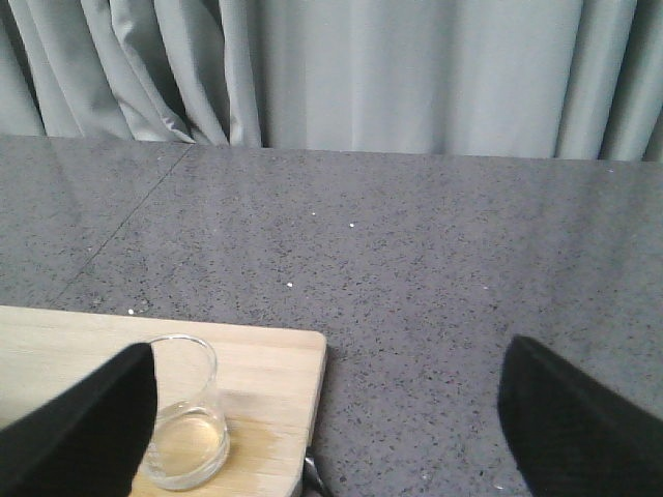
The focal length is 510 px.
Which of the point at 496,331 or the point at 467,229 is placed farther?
the point at 467,229

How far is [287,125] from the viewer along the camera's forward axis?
63.8 cm

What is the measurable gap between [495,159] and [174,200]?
360 millimetres

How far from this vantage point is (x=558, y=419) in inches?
3.62

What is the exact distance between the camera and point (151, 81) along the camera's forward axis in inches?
23.05

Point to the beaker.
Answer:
(186, 415)

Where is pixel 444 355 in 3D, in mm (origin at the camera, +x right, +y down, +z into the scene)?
(73, 79, 340)

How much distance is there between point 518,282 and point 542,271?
2.7 centimetres

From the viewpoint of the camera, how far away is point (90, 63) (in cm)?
60.6

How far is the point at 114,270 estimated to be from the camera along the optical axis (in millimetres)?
423

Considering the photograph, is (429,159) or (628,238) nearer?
(628,238)

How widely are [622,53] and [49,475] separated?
61.0 cm

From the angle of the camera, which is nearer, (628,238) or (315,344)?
(315,344)

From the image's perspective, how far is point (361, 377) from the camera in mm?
325

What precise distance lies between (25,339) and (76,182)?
264 millimetres

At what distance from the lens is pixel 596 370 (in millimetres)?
329

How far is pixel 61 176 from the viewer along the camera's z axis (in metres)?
0.565

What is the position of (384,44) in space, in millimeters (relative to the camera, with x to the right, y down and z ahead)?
(53, -205, 541)
